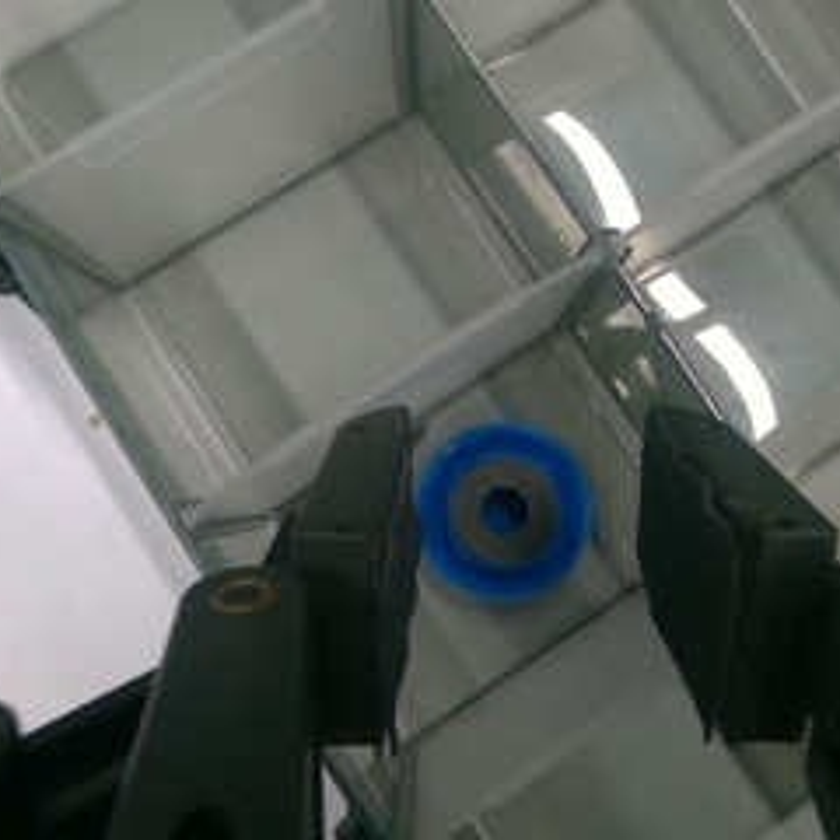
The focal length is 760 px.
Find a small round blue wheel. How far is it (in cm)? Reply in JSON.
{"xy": [505, 491], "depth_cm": 11.9}
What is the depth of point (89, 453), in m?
0.134
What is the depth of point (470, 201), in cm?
13.8
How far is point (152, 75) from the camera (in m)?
0.139
